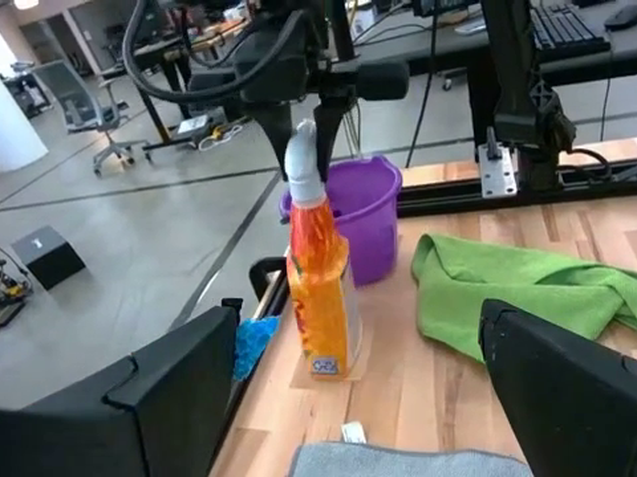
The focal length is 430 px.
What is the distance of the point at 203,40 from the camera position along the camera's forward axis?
4.416m

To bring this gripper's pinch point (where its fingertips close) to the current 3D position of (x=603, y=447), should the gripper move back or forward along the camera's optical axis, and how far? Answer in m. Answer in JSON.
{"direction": "back", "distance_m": 0.044}

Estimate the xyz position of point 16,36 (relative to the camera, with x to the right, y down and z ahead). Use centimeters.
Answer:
(-359.2, -240.8, 511.4)

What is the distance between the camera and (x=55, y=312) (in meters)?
2.440

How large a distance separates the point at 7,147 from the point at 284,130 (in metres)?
5.813

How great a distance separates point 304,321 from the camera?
0.442 metres

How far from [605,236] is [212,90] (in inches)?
20.33

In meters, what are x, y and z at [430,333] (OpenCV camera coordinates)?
(0.127, 0.108, 0.485)

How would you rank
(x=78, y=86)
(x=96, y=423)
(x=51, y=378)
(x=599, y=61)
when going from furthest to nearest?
1. (x=78, y=86)
2. (x=51, y=378)
3. (x=599, y=61)
4. (x=96, y=423)

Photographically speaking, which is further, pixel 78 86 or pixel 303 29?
pixel 78 86

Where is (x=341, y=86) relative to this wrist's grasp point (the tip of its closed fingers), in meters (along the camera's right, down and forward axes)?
(0.008, -0.142, 0.237)

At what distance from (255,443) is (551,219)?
495 millimetres

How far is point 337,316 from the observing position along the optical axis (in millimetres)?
433

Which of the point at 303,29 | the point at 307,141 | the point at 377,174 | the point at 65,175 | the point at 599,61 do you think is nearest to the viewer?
the point at 303,29

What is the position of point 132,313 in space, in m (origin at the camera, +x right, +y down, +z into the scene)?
(-0.962, 0.387, 2.216)

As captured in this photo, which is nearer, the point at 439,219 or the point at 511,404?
the point at 511,404

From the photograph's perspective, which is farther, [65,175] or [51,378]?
[65,175]

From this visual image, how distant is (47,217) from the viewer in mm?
3684

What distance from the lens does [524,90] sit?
544 millimetres

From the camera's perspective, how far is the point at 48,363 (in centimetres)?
207.3

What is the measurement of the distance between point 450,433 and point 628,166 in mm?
501

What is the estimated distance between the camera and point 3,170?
17.219 ft

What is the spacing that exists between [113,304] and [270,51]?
2.359 meters

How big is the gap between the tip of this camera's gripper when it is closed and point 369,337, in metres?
0.430

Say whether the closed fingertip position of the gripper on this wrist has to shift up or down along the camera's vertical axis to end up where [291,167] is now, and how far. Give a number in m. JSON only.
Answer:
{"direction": "up", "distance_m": 0.082}

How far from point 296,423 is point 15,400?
2070 millimetres

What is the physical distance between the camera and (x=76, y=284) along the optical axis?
263.2 centimetres
